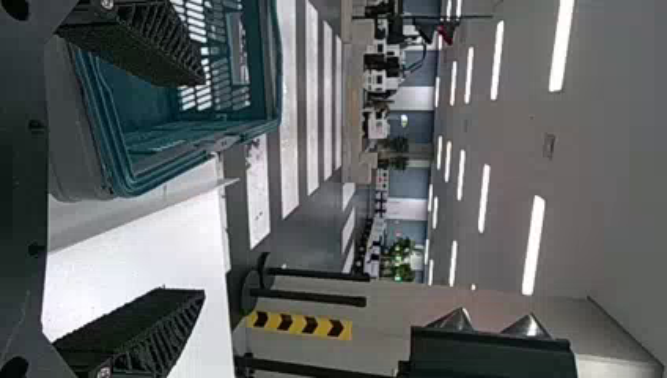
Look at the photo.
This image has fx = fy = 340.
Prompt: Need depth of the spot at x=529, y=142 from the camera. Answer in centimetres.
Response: 423.0 centimetres

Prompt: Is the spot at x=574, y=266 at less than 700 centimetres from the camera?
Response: Yes

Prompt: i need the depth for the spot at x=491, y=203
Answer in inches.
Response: 224.2 inches

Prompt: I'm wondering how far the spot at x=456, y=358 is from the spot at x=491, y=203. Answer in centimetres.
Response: 463.1 centimetres

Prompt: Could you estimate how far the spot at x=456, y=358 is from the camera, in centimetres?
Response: 158.4 centimetres

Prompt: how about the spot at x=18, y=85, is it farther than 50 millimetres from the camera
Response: Yes

